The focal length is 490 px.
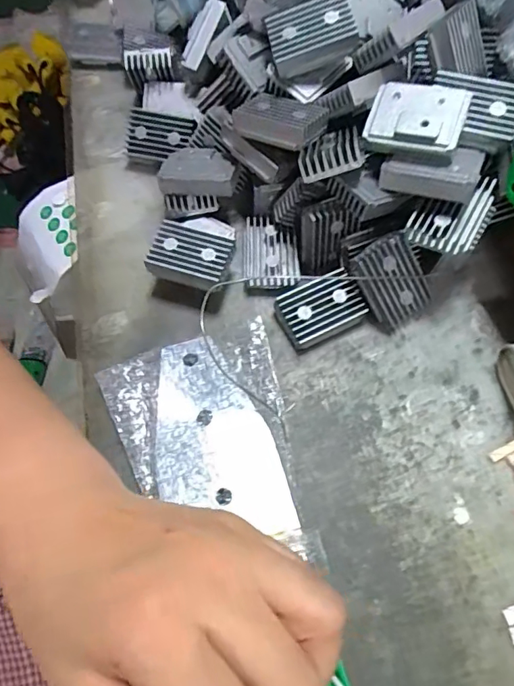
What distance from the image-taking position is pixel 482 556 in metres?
0.241

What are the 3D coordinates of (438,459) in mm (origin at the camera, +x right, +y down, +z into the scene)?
(96, 61, 260)

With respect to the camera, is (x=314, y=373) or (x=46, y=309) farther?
(x=46, y=309)

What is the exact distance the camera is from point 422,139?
0.772ft

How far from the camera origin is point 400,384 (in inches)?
10.91

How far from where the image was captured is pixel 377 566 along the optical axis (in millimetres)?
239

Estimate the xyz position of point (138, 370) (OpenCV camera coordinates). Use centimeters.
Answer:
(-6.6, 1.5, 27.2)

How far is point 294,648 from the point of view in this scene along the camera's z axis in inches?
5.84

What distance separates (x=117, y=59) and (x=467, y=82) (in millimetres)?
256

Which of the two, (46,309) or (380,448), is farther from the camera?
(46,309)

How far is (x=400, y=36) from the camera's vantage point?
0.253 metres

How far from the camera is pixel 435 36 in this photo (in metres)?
0.256

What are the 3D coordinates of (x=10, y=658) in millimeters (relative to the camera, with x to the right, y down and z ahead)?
(-152, 195, 302)

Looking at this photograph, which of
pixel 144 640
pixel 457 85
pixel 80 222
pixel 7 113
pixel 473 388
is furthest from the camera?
pixel 7 113

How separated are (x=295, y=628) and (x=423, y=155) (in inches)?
8.37

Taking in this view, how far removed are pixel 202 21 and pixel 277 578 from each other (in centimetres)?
32.2

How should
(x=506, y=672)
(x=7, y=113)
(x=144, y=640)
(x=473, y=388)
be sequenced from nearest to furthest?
1. (x=144, y=640)
2. (x=506, y=672)
3. (x=473, y=388)
4. (x=7, y=113)

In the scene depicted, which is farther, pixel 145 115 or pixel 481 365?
pixel 145 115

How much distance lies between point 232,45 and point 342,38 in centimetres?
6.3

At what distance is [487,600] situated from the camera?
0.763 feet

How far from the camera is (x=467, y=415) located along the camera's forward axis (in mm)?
269

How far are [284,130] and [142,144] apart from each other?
0.384ft

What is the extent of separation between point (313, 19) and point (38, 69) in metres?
1.213
